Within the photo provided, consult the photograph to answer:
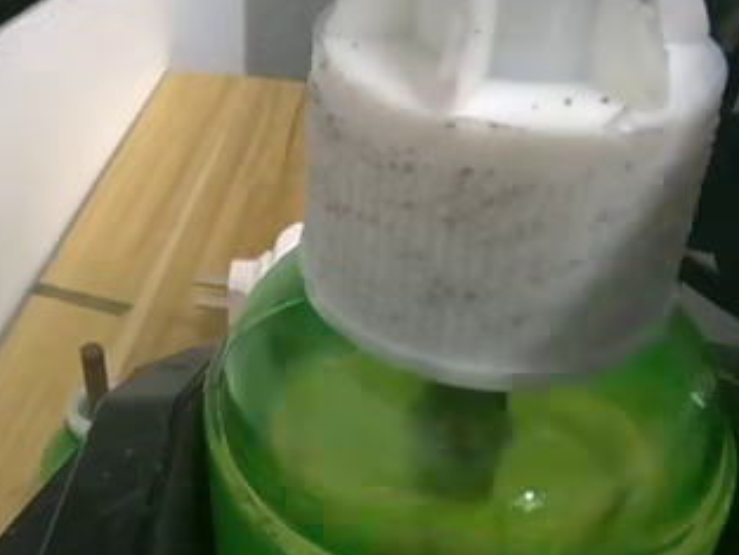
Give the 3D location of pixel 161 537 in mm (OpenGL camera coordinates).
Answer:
(-14, -17, -61)

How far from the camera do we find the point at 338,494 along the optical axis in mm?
62

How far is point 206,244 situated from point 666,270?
421 millimetres

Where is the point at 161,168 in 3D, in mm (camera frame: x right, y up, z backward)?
(-116, 60, -513)

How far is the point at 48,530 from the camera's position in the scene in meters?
0.062

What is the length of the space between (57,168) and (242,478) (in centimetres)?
39.5

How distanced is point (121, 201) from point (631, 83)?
0.456m

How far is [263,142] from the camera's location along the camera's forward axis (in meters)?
0.553

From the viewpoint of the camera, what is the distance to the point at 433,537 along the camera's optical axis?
0.061 metres

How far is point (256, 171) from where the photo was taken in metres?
0.529

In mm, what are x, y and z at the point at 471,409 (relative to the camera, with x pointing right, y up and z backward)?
(7, -9, -61)

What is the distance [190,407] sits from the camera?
0.074 m

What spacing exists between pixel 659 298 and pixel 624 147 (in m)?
0.014

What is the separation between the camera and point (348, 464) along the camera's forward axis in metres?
0.062

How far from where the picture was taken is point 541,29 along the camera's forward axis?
0.052 m

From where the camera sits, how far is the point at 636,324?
0.060 m

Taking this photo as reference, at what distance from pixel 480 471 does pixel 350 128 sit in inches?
0.93

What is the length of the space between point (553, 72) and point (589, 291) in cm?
1.3
